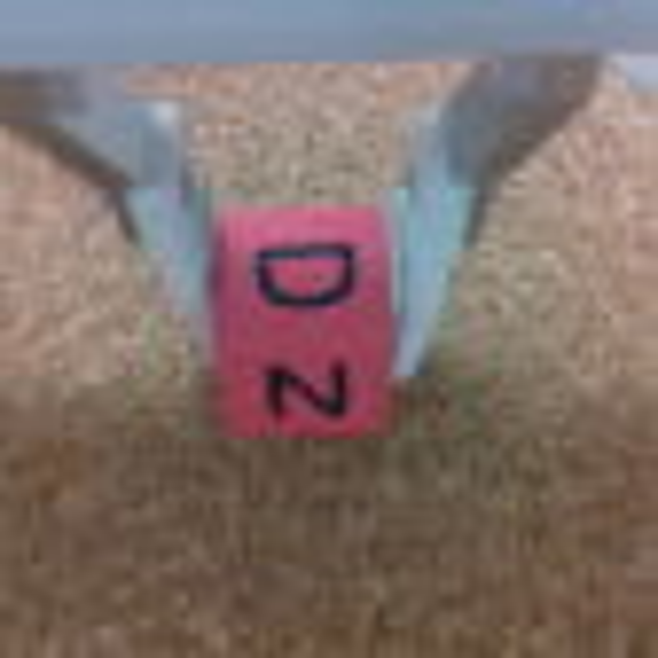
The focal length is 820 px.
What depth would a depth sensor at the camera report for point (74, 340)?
Approximately 0.191 metres.
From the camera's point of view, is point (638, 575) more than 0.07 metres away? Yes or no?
yes
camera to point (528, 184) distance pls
Point (528, 184) sits about 0.225 metres away.
